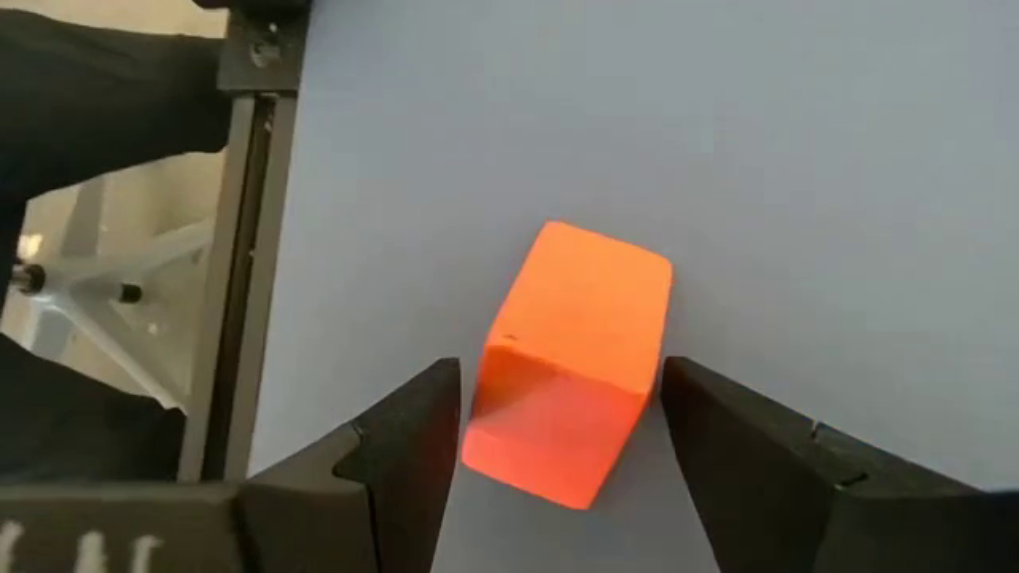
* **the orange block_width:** 2.9 centimetres.
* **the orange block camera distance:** 8.8 centimetres.
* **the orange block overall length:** 5.6 centimetres.
